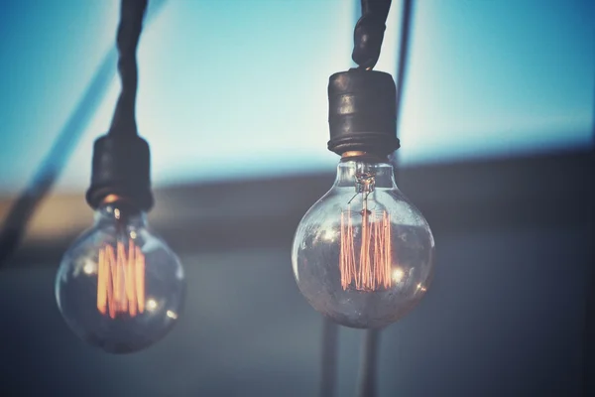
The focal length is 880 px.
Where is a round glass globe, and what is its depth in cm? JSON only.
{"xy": [363, 248], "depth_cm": 47.5}
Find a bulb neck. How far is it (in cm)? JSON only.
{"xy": [365, 173], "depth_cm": 50.5}
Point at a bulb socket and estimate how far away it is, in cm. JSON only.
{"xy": [362, 112], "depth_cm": 49.4}
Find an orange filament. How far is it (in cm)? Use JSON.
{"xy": [368, 252], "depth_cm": 47.5}
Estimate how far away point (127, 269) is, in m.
0.58
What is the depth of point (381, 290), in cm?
47.4
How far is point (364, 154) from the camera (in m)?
0.50
